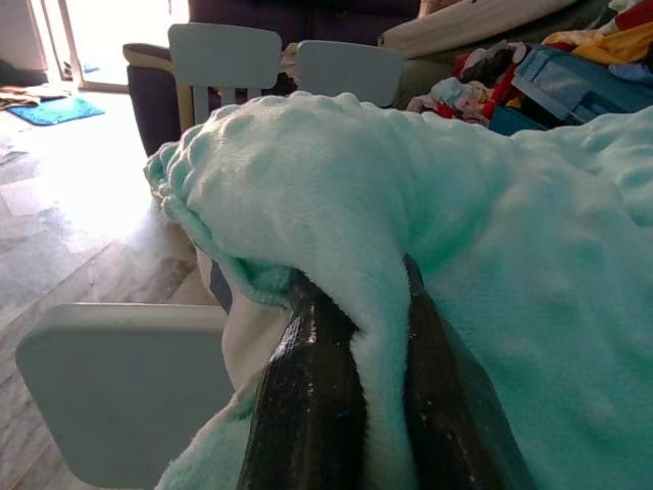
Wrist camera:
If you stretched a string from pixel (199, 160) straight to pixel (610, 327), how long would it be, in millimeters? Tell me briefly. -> distance from pixel (199, 160) to pixel (610, 327) is roughly 112 mm
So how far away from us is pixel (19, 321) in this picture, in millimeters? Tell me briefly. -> Seen from the camera, pixel (19, 321) lies at a depth of 1038 mm.
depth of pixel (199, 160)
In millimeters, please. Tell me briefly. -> Pixel (199, 160) appears at a camera distance of 116 mm.
